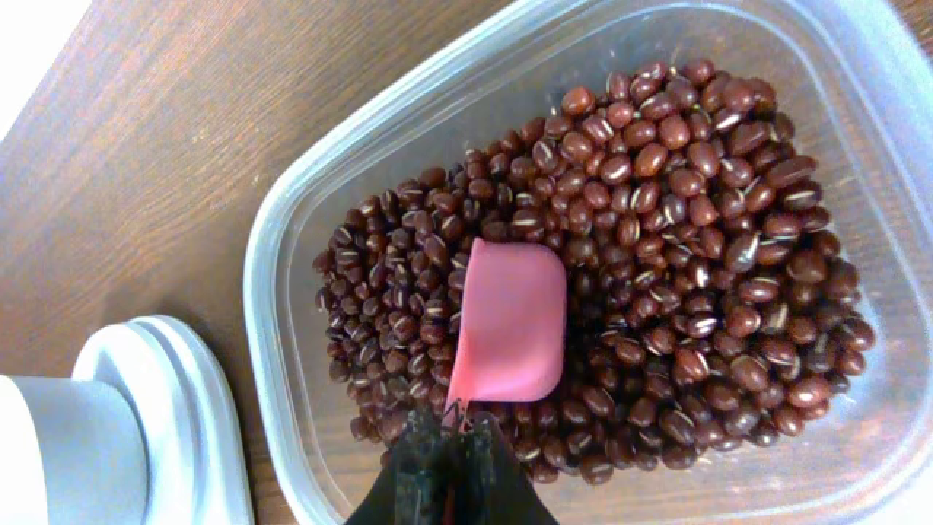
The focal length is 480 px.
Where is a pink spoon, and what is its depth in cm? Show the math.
Location: (513, 312)
Opposite edges: (502, 400), (526, 244)
Apparent size = √((526 − 502)² + (400 − 244)²) = 158 px
Actual size ≈ 3.8 cm
Depth = focal length × actual size / apparent size = 480 × 3.8 / 158 = 11.5 cm
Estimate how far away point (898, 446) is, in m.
0.119
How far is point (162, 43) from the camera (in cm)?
33.8
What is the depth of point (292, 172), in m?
0.135
